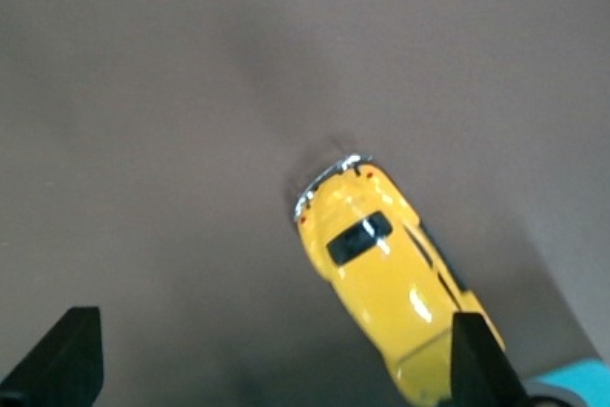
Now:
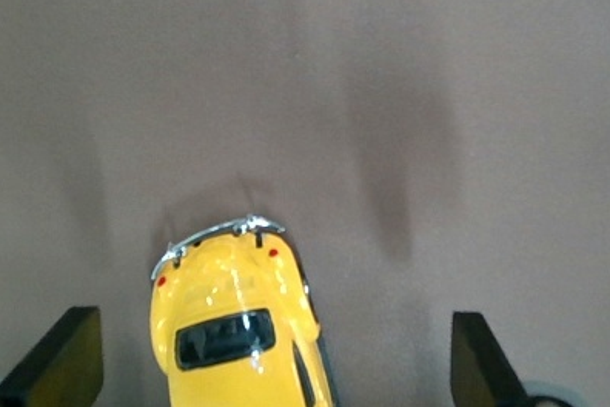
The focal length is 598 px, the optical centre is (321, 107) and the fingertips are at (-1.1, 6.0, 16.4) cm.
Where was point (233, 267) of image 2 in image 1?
[346, 194]
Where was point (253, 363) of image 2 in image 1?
[382, 248]
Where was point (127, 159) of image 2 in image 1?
[248, 151]
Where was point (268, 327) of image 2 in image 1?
[384, 222]
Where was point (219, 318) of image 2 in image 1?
[349, 228]
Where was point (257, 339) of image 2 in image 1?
[378, 232]
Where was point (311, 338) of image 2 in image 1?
[415, 222]
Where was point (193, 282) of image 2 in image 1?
[324, 213]
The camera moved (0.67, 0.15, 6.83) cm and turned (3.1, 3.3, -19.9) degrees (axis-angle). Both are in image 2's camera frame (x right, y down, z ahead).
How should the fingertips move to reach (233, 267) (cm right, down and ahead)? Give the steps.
Same point in image 1: (346, 194)
Lens distortion: small
Without the rotation = (346, 194) rotated by (-3.1, -3.3, 19.9) degrees = (275, 224)
Shift in y = 224 - 267 = -43 px
Pixels from centre = 224 - 107 = 117 px
Depth = (focal length * move down - pixels from centre * move ahead) / shift = (598 * 0.15 - 117 * 6.83) / (-43) = (89.7 - 799.11) / (-43) = -709.41 / (-43) = 16.5 cm
Right of the camera = (x - centre x) * depth / focal length = (233 - 321) * 16.5 / 598 = -2.4 cm
Down from the camera = (y - centre y) * depth / focal length = (267 - 107) * 16.5 / 598 = 4.4 cm
Offset = (right, down, depth) - fingertips = (-2.4, 4.4, 16.5) - (-1.1, 6.0, 16.4) = (-1.3, -1.6, 0.1) cm
Between the fingers? maybe
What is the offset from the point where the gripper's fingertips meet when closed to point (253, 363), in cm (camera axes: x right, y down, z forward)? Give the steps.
Same point in image 1: (382, 248)
Lens distortion: small
Without the rotation = (382, 248) rotated by (-3.1, -3.3, 19.9) degrees = (291, 288)
Shift in y = 288 - 363 = -75 px
Pixels from centre = 288 - 107 = 181 px
Depth = (focal length * move down - pixels from centre * move ahead) / shift = (598 * 0.15 - 181 * 6.83) / (-75) = (89.7 - 1236.23) / (-75) = -1146.53 / (-75) = 15.3 cm
Right of the camera = (x - centre x) * depth / focal length = (253 - 321) * 15.3 / 598 = -1.7 cm
Down from the camera = (y - centre y) * depth / focal length = (363 - 107) * 15.3 / 598 = 6.5 cm
Offset = (right, down, depth) - fingertips = (-1.7, 6.5, 15.3) - (-1.1, 6.0, 16.4) = (-0.6, 0.5, -1.1) cm
Between the fingers? yes
